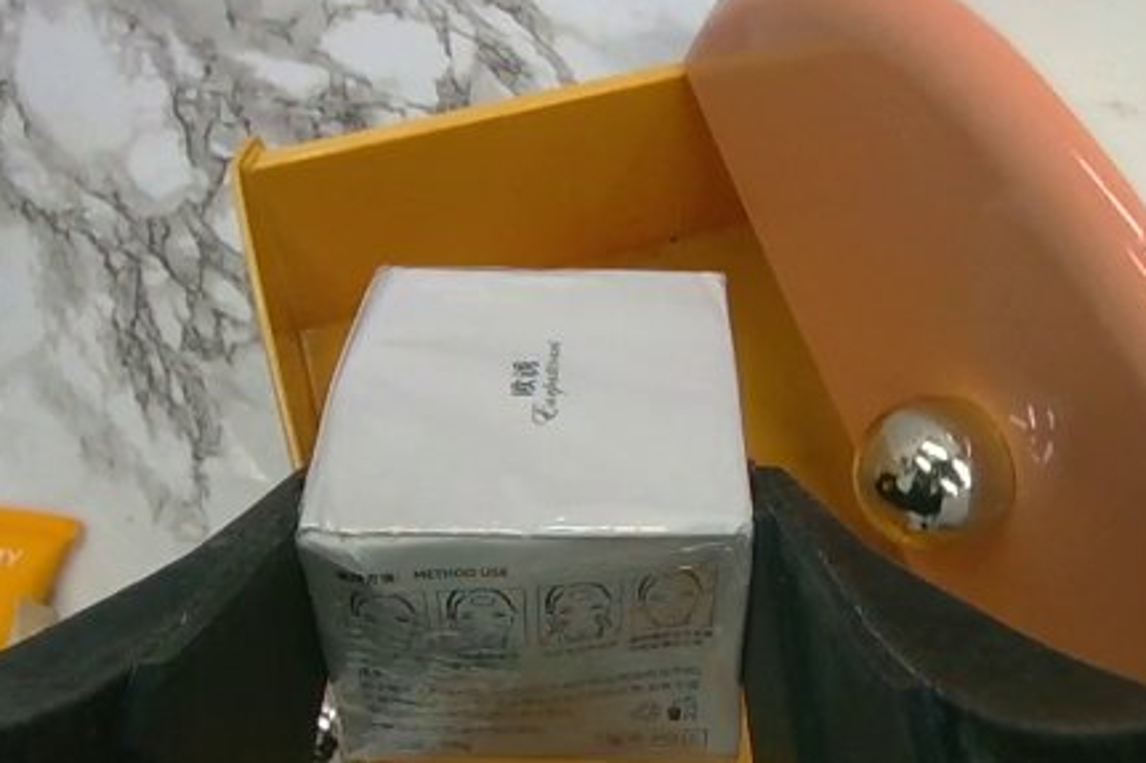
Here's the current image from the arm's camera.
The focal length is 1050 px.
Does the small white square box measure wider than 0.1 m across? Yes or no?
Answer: No
